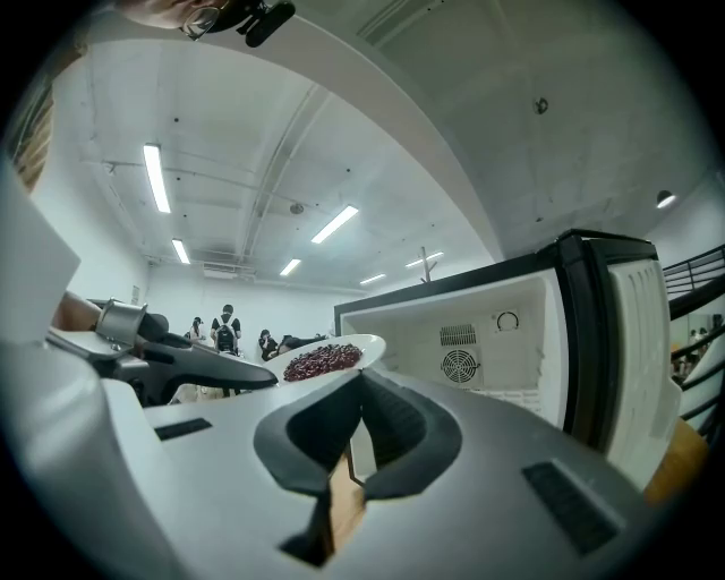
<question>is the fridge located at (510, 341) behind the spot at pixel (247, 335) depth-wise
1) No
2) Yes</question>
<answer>1)</answer>
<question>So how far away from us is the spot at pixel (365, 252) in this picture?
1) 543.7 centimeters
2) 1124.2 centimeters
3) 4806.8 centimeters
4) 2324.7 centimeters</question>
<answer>1)</answer>
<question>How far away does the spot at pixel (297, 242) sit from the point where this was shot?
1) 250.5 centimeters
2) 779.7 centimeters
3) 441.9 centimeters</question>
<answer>3)</answer>
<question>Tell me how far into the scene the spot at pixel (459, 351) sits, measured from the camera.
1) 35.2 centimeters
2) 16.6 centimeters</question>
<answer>1)</answer>
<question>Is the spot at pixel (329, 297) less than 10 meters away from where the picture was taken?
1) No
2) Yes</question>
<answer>2)</answer>
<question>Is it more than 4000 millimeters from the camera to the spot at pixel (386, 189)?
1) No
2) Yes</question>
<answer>1)</answer>
